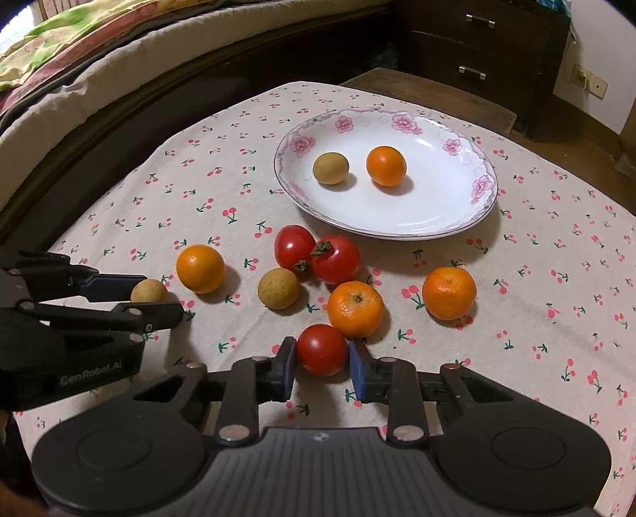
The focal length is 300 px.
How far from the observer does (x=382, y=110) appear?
270 millimetres

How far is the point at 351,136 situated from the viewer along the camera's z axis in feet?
0.90

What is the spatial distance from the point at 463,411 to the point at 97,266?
28.7 centimetres

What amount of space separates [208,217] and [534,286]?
0.27 meters

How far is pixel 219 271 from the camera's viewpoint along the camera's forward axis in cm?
18.6

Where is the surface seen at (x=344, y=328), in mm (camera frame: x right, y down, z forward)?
(13, 29, 164)

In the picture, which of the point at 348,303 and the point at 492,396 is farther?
the point at 348,303

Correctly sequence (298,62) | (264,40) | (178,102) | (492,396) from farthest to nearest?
(298,62)
(264,40)
(178,102)
(492,396)

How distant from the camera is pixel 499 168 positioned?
26.1 centimetres

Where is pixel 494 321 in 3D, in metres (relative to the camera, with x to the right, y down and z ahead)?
(0.116, 0.030, 0.172)

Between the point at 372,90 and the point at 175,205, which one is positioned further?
the point at 372,90

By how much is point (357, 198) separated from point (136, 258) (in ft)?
0.64

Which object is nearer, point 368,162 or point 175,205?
point 368,162

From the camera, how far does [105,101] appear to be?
0.758 ft

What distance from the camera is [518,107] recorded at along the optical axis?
696 mm

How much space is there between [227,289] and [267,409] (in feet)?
0.29

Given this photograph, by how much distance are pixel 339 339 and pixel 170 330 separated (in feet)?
0.40

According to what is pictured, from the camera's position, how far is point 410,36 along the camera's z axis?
2.336ft

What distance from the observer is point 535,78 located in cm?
57.6

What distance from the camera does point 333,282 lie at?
179 millimetres

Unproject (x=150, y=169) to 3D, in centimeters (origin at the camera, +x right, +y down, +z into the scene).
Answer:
(-19.1, -11.9, 27.6)

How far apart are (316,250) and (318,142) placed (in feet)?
0.48

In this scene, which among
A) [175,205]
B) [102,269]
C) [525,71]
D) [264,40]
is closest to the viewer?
[102,269]
